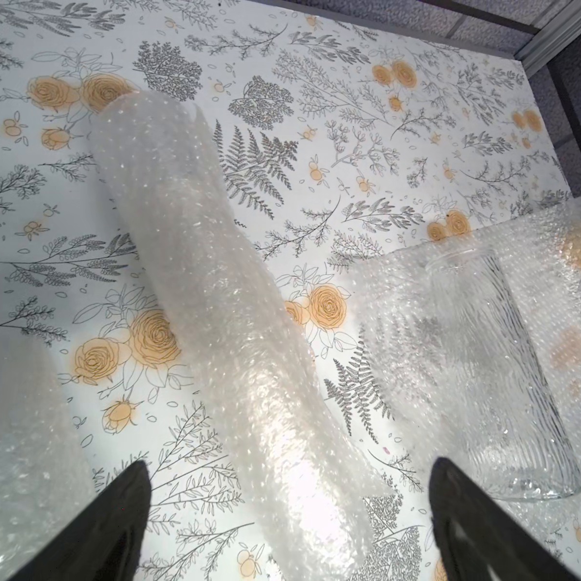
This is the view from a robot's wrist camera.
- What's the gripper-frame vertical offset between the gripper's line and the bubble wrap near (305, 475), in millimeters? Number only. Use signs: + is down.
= 92
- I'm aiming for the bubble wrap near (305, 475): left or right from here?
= right
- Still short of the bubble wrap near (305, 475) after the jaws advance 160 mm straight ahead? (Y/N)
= N.
